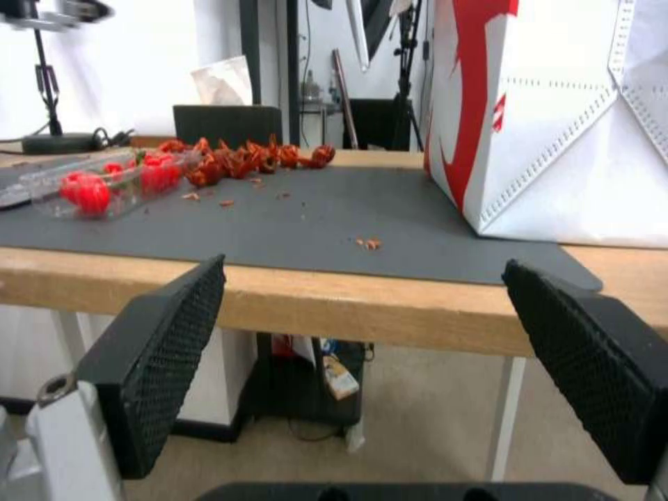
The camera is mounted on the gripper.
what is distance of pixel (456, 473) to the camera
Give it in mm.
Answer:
Approx. 1067 millimetres.
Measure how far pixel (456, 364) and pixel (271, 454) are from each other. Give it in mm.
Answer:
Approx. 855 millimetres.
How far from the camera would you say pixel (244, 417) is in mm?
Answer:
Approx. 1215 millimetres.
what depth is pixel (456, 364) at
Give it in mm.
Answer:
Approx. 1499 millimetres.
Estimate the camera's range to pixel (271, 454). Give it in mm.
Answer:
Approx. 1112 millimetres.
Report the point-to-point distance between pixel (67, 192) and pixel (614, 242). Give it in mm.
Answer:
Approx. 480 millimetres.
